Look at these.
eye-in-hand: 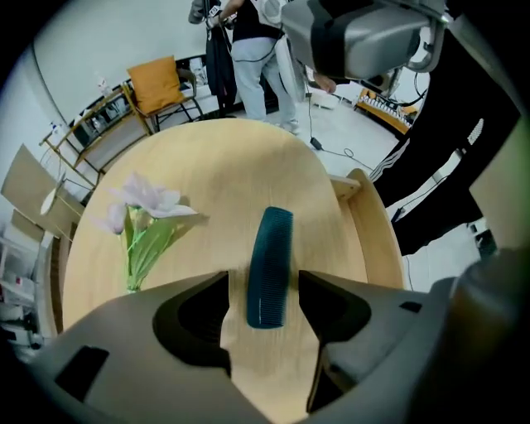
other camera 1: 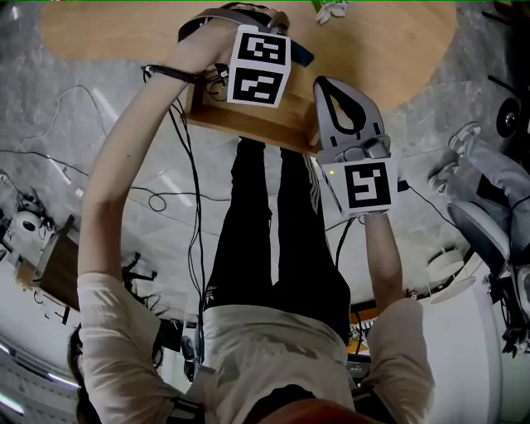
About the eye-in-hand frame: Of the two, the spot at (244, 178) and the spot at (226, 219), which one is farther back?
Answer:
spot at (244, 178)
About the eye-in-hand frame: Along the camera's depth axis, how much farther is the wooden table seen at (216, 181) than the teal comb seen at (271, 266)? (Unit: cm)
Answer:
5.1
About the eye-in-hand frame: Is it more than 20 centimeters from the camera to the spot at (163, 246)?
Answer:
no
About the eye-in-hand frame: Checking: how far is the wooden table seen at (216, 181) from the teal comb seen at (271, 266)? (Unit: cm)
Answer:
12.6
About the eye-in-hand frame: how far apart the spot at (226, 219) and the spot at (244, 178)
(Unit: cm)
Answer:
6.3
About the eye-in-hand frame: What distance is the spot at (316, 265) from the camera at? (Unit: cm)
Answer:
11.4
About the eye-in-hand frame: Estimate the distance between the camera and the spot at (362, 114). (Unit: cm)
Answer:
171.9
